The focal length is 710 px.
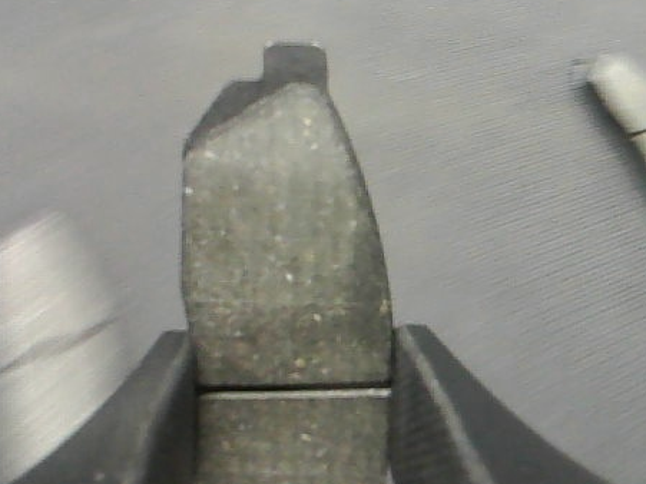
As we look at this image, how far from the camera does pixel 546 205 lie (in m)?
0.353

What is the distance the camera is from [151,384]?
0.344 ft

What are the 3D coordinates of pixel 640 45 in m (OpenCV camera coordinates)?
(0.187, -0.117, 0.421)

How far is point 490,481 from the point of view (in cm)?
8.0

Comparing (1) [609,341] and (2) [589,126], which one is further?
(2) [589,126]

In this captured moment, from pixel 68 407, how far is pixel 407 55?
0.788ft

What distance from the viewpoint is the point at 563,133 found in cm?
37.5

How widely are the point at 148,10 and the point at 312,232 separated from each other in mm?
263

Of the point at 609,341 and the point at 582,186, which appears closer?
the point at 609,341

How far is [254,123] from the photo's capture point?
0.382 feet

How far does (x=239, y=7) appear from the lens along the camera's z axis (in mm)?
356

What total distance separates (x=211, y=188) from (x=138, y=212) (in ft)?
0.624

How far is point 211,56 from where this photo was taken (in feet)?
1.112

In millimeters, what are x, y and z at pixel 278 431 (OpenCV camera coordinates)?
(-8, 32, 122)

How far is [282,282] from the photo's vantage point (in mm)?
119

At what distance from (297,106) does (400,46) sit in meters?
0.273

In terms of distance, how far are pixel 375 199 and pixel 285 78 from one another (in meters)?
0.211

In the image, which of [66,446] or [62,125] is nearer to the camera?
[66,446]

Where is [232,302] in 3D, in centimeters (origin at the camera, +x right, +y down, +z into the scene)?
(-1.5, 1.0, 11.8)

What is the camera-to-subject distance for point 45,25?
1.056 feet

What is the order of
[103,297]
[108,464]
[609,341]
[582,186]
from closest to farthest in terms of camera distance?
[108,464] → [103,297] → [609,341] → [582,186]

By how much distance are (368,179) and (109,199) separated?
11.9cm

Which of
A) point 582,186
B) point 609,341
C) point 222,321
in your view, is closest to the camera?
point 222,321
